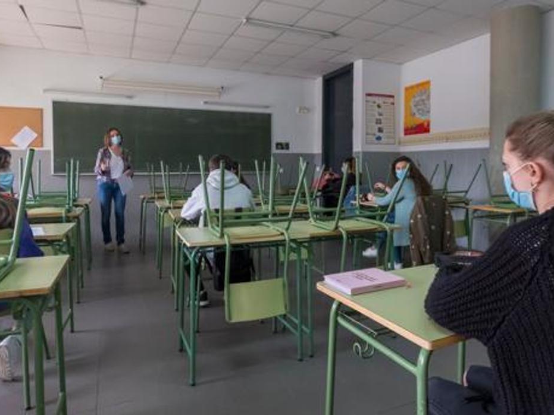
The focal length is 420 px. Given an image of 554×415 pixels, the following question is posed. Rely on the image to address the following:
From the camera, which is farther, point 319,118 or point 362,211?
point 319,118

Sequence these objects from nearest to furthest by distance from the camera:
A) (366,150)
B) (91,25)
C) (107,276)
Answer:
(107,276), (91,25), (366,150)

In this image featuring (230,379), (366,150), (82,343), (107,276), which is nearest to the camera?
(230,379)

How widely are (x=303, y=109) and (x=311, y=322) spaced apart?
16.7ft

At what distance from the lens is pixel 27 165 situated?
116cm

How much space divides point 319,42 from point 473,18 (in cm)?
174

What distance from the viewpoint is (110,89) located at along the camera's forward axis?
5775 mm

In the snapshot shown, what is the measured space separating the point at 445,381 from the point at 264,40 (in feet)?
15.5

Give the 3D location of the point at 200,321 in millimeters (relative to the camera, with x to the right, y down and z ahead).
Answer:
(-502, 752, 2738)

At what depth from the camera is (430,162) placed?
560 cm

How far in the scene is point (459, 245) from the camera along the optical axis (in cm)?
492

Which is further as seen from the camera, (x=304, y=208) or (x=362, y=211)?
(x=304, y=208)

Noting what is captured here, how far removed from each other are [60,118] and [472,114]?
17.2 feet

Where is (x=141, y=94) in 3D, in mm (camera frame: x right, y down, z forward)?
(-1925, -1602, 5946)

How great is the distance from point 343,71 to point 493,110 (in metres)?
2.60

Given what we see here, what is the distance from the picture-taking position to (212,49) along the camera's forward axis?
540cm

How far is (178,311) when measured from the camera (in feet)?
9.46

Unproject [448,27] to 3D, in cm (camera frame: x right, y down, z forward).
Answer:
(187, -196, 452)

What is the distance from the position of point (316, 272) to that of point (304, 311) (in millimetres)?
1023

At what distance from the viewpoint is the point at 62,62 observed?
5.55 meters

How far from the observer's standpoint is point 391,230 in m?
2.31

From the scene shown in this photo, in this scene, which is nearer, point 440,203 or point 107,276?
point 440,203

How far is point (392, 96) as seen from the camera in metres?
6.06
